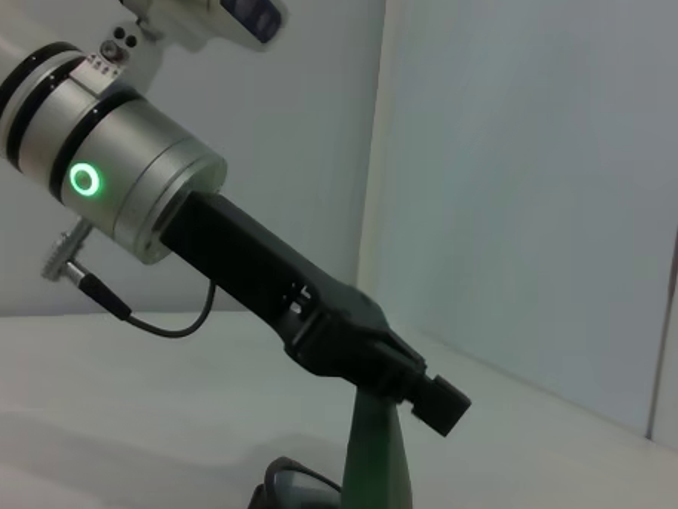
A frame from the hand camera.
### Figure out whether pixel <505, 20> or pixel <628, 153> is nearer the camera.
(A) pixel <628, 153>
(B) pixel <505, 20>
(A) pixel <628, 153>

### What distance is pixel <8, 208> from the camera at?
(A) 258.9 inches
(B) 31.0 inches
(C) 127.6 inches
(D) 62.9 inches
(B) 31.0 inches

### What is the depth value of pixel <619, 312>?
(A) 8.8 inches
(B) 5.2 inches
(C) 15.1 inches
(D) 25.8 inches
(D) 25.8 inches

